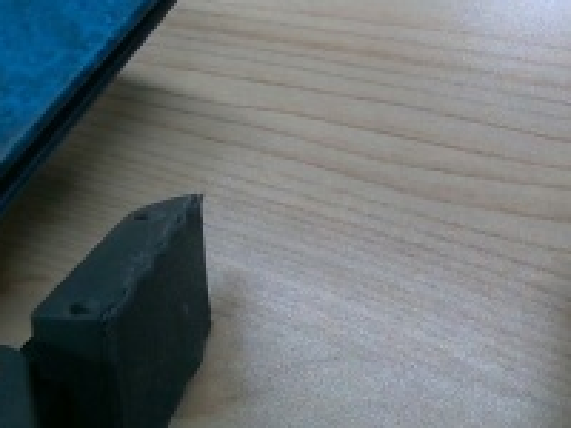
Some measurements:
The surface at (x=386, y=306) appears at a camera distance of 0.105 m.
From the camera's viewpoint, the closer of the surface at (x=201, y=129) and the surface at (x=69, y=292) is the surface at (x=69, y=292).
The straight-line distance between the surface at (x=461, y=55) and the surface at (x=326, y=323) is 0.066 m.
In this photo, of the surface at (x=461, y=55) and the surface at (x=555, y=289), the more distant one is the surface at (x=461, y=55).
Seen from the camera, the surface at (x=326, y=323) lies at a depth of 0.105 m.
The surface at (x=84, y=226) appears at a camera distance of 0.119 m.
